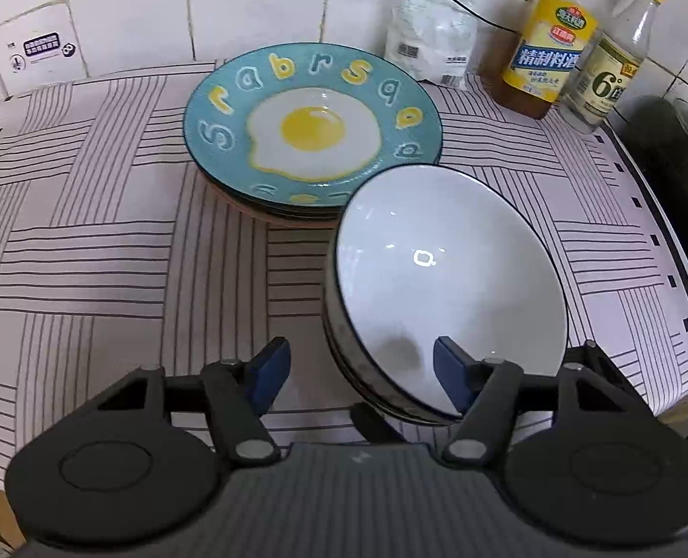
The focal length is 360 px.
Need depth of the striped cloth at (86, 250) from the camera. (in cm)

23.2

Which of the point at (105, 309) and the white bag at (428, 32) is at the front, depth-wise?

point at (105, 309)

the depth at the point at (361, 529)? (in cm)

4.5

